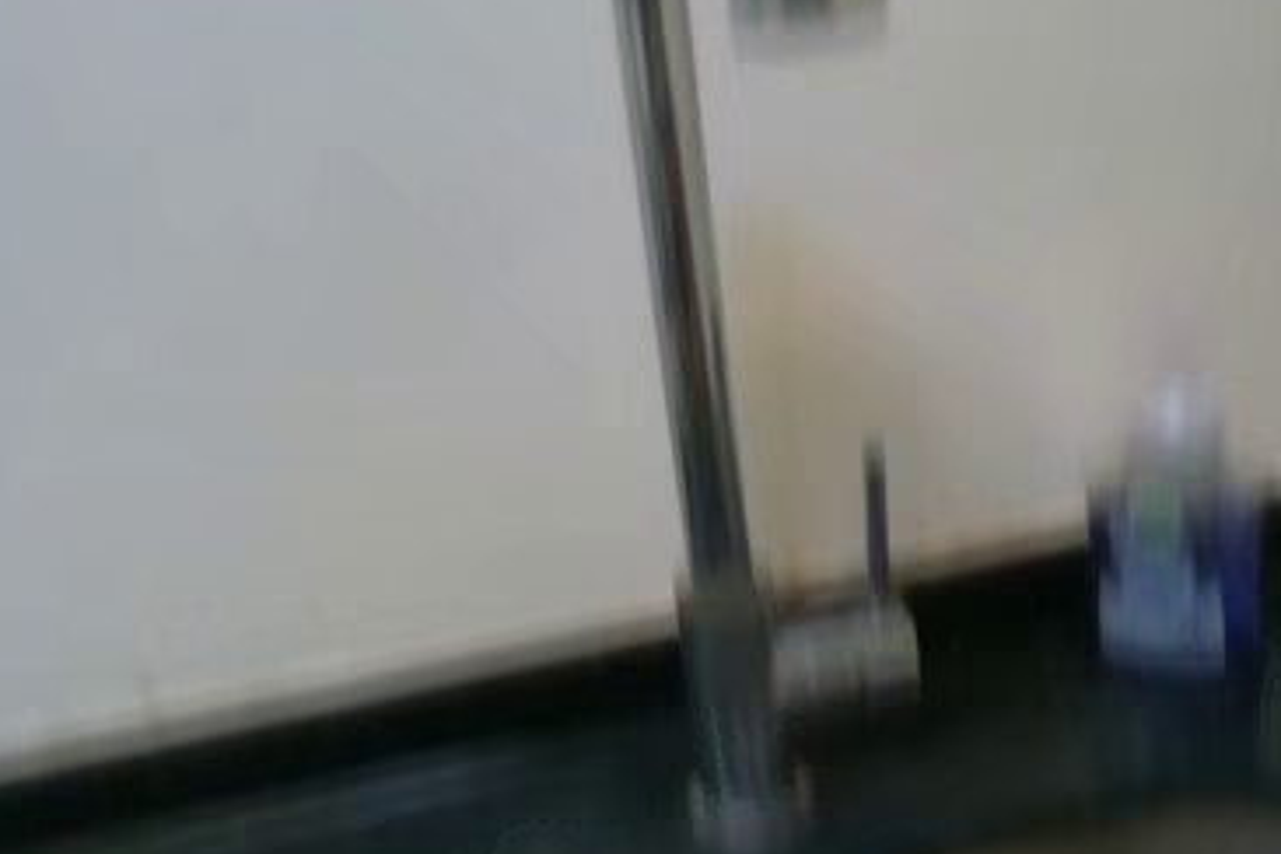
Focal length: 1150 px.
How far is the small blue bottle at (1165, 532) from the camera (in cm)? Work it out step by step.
Physical span: about 7.1 cm
Edges: (1090, 532), (1258, 532)
Span in pixels = 1258 - 1090 = 168 px
Depth = focal length * physical span / span in pixels = 1150 * 7.1 / 168 = 48.6 cm
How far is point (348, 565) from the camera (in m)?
0.480
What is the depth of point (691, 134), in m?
0.375
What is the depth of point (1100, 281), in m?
0.553
